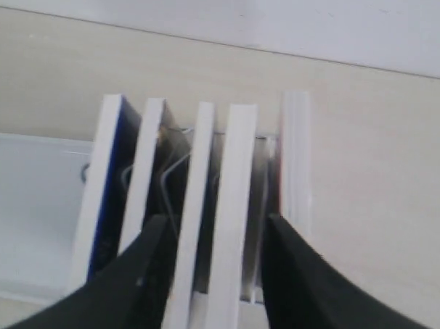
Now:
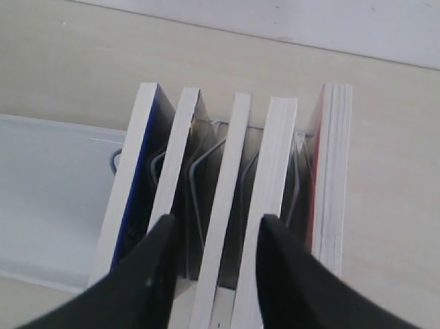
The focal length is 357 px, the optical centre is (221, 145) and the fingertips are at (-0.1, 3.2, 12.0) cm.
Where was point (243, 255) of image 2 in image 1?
[212, 260]
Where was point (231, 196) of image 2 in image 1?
[201, 202]
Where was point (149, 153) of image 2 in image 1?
[119, 164]
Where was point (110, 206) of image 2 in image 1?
[80, 217]
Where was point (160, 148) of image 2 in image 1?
[131, 158]
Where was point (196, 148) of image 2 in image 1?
[168, 156]
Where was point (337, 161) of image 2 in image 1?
[299, 167]
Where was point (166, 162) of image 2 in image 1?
[135, 172]
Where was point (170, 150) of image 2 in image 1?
[139, 159]
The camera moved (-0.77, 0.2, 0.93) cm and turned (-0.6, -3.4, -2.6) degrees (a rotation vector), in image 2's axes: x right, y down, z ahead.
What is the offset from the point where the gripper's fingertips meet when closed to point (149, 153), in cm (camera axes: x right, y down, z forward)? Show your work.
Match in image 1: (119, 164)
Lens distortion: small
Corrected for the turn = (119, 164) rotated by (0.6, 3.4, 2.6) degrees = (141, 156)
Disparity in x = 141 − 149 = -8 px, too small to triangulate
Estimated depth ≈ 23.7 cm
Right of the camera = (x − centre x) × depth / focal length = (149 − 221) × 23.7 / 357 = -4.8 cm
Down from the camera = (y − centre y) × depth / focal length = (153 − 145) × 23.7 / 357 = 0.5 cm
Offset = (right, down, depth) − fingertips = (-4.8, 0.5, 23.7) − (-0.1, 3.2, 12.0) = (-4.7, -2.7, 11.7) cm
Between the fingers? no
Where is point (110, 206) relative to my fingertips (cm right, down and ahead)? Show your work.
Match in image 1: (80, 217)
Lens distortion: small
Corrected for the turn = (80, 217) rotated by (0.6, 3.4, 2.6) degrees = (101, 206)
Disparity in x = 101 − 110 = -9 px, too small to triangulate
Estimated depth ≈ 21.3 cm
Right of the camera = (x − centre x) × depth / focal length = (110 − 221) × 21.3 / 357 = -6.6 cm
Down from the camera = (y − centre y) × depth / focal length = (206 − 145) × 21.3 / 357 = 3.6 cm
Offset = (right, down, depth) − fingertips = (-6.6, 3.6, 21.3) − (-0.1, 3.2, 12.0) = (-6.5, 0.4, 9.3) cm
Between the fingers? no
